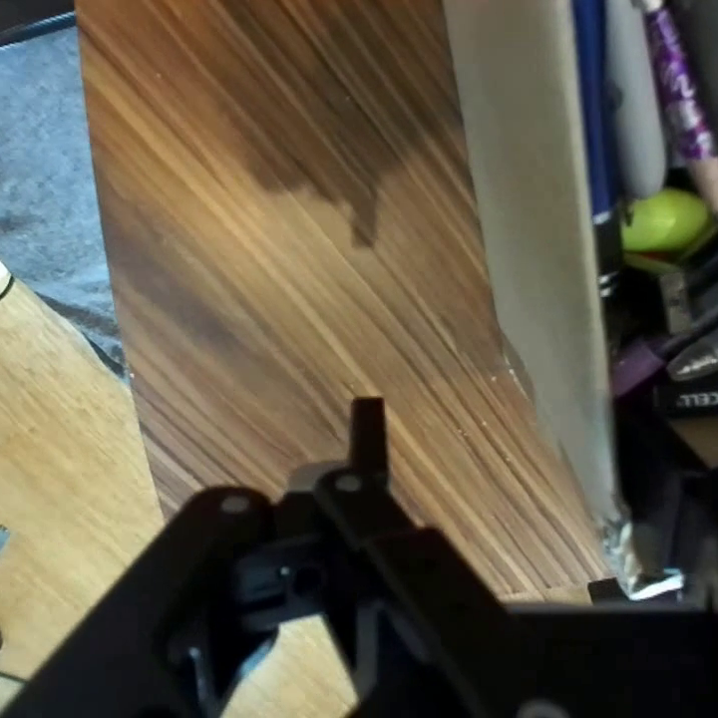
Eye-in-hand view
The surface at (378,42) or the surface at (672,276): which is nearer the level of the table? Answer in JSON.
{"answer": "surface at (378,42)"}
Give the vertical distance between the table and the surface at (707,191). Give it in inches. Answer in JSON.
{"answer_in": 2.6}
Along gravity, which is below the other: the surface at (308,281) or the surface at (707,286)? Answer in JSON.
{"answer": "surface at (308,281)"}
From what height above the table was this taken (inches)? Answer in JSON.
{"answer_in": 8.6}
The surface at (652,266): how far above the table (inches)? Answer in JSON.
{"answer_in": 2.5}
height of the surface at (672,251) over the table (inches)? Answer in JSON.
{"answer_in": 2.4}
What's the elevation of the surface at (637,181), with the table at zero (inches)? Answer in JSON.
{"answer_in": 2.8}
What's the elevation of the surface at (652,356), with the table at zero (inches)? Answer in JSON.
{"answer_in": 2.8}
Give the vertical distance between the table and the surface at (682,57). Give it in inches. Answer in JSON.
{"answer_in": 2.6}
